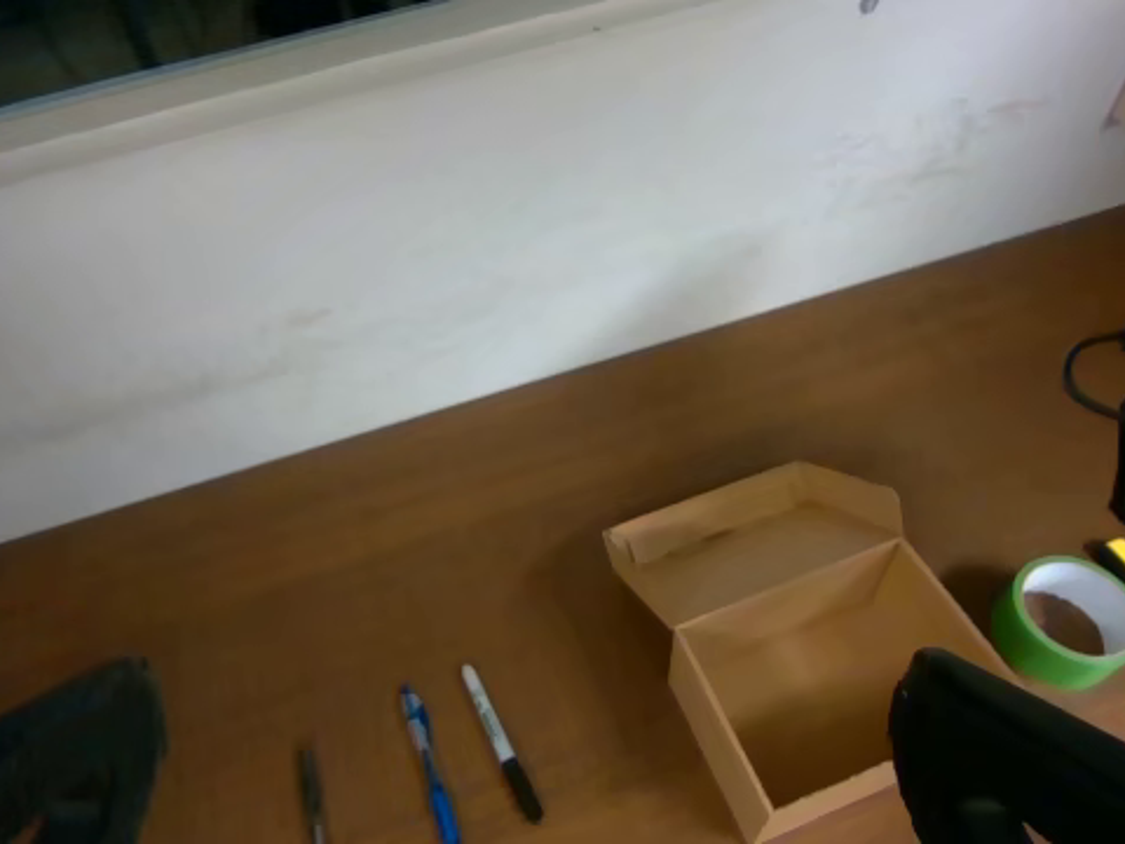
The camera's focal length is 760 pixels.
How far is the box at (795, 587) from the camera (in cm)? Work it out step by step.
Real size: about 27.0 cm
Edge pixels: (744, 481), (889, 783)
Size in pixels = sqrt((889 - 744)^2 + (783 - 481)^2) = 335 px
Distance from the camera = focal length * real size / size in pixels = 760 * 27.0 / 335 = 61.3 cm
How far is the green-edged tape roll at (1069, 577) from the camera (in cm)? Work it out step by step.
Real size: about 10.3 cm
Edge pixels: (1029, 676), (1108, 575)
Size in pixels = sqrt((1108 - 1029)^2 + (676 - 575)^2) = 128 px
Distance from the camera = focal length * real size / size in pixels = 760 * 10.3 / 128 = 61.2 cm
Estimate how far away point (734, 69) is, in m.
0.641
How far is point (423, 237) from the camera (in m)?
0.672
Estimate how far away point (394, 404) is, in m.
0.809
